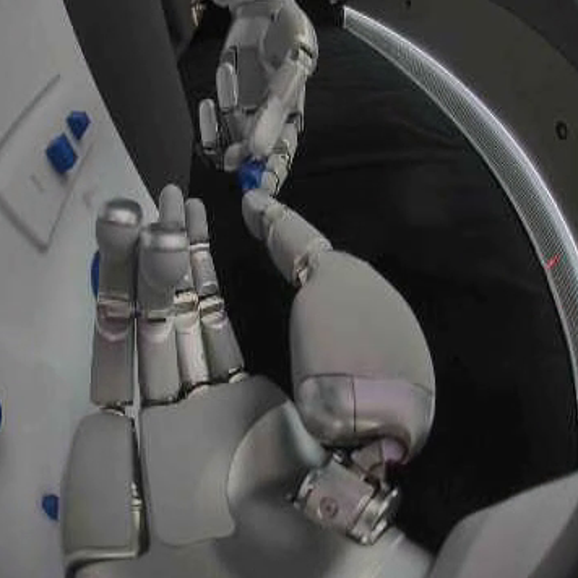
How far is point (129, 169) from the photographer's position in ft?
0.73

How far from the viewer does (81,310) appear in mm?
135

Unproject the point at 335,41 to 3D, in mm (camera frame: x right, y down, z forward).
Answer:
(513, -1746, 1449)

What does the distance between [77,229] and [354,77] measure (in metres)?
1.69

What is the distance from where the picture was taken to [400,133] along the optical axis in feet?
3.30

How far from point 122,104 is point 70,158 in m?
0.17

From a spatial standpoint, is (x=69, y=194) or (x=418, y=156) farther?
(x=418, y=156)

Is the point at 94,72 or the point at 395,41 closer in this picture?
the point at 94,72

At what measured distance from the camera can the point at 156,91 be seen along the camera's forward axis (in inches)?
12.12

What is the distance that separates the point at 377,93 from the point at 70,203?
5.252ft

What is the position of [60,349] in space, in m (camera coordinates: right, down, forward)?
(-0.171, 0.047, 0.107)

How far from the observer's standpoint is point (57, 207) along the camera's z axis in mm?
100

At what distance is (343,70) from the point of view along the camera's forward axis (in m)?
1.23

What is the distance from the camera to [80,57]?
0.10 meters

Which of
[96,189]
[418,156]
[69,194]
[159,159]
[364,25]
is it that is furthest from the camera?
[364,25]

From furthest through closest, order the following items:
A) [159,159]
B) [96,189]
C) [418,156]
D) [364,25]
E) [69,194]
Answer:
[364,25], [418,156], [159,159], [96,189], [69,194]

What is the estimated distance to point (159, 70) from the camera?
0.32m

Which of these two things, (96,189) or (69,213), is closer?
(69,213)

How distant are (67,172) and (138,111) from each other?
212 mm

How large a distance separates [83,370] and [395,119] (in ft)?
4.87

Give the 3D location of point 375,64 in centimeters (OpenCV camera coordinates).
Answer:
(77.5, -138.9, 132.0)

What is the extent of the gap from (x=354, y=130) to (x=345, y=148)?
0.494 feet

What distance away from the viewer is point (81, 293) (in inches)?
5.37
